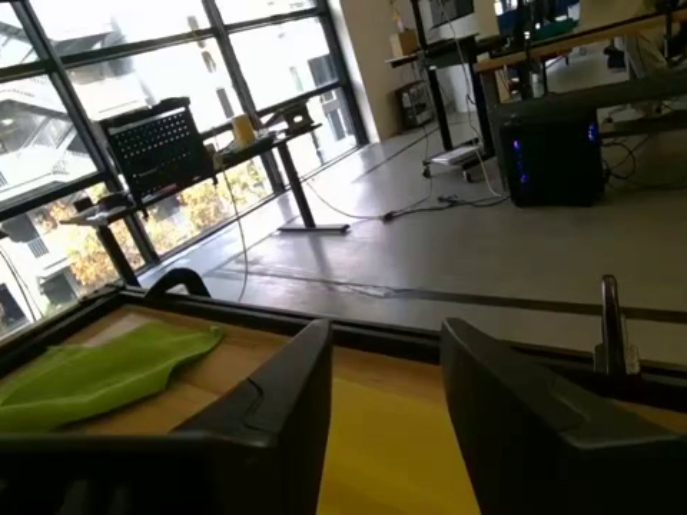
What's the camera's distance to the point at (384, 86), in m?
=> approximately 5.457 m
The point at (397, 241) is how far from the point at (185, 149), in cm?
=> approximately 135.1 cm
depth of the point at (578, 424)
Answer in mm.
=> approximately 60 mm
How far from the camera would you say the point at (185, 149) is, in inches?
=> approximately 97.4 in
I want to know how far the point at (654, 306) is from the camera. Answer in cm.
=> approximately 166.2 cm
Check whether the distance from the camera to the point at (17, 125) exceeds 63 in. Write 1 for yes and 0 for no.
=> 1
